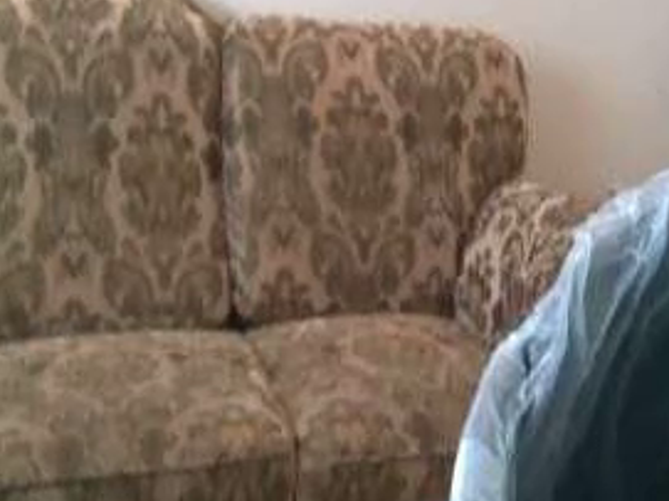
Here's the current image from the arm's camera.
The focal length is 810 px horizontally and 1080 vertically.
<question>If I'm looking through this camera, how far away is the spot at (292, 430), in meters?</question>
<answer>1.33 meters</answer>
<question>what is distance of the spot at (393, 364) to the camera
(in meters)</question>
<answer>1.53 meters</answer>
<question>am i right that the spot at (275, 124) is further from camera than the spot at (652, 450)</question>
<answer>yes</answer>
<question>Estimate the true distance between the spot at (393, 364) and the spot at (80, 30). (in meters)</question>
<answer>0.85 meters</answer>
